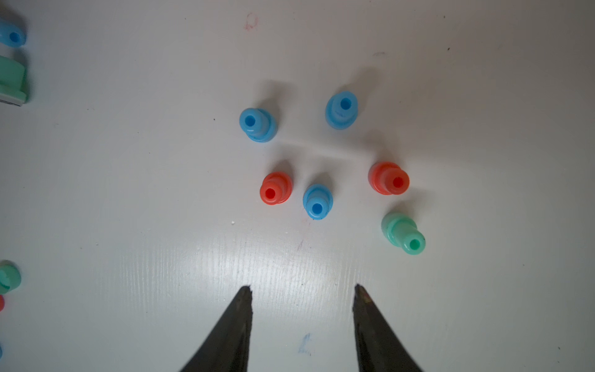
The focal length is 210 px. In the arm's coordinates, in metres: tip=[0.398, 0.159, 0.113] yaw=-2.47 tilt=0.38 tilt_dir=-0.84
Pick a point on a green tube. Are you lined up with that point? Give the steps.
Green tube: at (399, 228)
Spot straight below the gripper: (306, 230)
Offset right in the image ≈ 0.076 m
Offset up in the image ≈ 0.011 m
Image right, in the arm's axes = (cos(yaw), sin(yaw)) = (cos(-2.47), sin(-2.47)) = (-0.783, -0.622)
Image up, in the arm's axes = (-sin(yaw), cos(yaw)) = (0.622, -0.783)
Move = offset right × image right + offset up × image up = 0.076 × (-0.783, -0.622) + 0.011 × (0.622, -0.783) = (-0.053, -0.056) m
Goal = tip + move = (0.398, 0.159) + (-0.053, -0.056) = (0.345, 0.103) m
Distance to move = √((-0.053)² + (-0.056)²) = 0.077 m
Lined up (within 0.02 m)? 0.077 ≥ 0.02, so no
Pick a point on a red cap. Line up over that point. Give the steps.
Red cap: at (387, 177)
Spot straight below the gripper: (306, 230)
Offset right in the image ≈ 0.061 m
Offset up in the image ≈ 0.049 m
Image right, in the arm's axes = (cos(yaw), sin(yaw)) = (cos(-2.47), sin(-2.47)) = (-0.783, -0.622)
Image up, in the arm's axes = (-sin(yaw), cos(yaw)) = (0.622, -0.783)
Move = offset right × image right + offset up × image up = 0.061 × (-0.783, -0.622) + 0.049 × (0.622, -0.783) = (-0.017, -0.076) m
Goal = tip + move = (0.398, 0.159) + (-0.017, -0.076) = (0.381, 0.083) m
Distance to move = √((-0.017)² + (-0.076)²) = 0.078 m
Lined up to begin with (within 0.02 m)? 0.078 ≥ 0.02, so no
